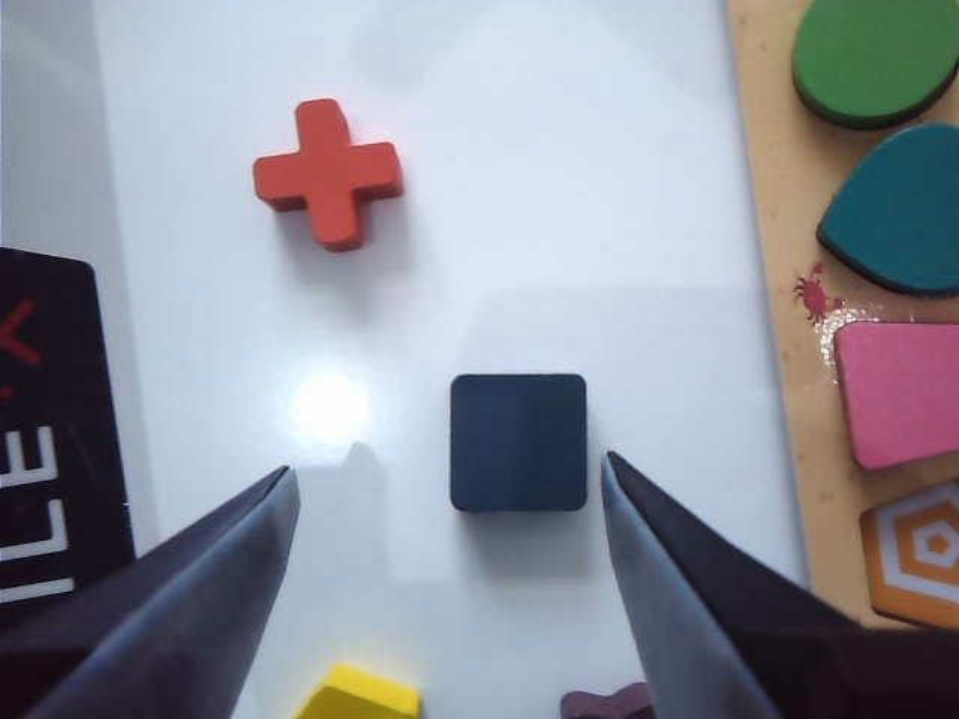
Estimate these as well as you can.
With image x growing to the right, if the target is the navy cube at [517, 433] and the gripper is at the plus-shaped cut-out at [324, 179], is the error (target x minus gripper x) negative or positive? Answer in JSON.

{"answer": "positive"}

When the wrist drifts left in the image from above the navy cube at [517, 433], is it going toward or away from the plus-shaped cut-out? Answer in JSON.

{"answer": "toward"}

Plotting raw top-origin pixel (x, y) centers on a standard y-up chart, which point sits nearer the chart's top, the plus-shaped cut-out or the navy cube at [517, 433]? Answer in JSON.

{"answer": "the navy cube"}

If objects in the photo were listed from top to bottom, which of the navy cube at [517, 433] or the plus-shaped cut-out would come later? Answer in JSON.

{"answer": "the navy cube"}

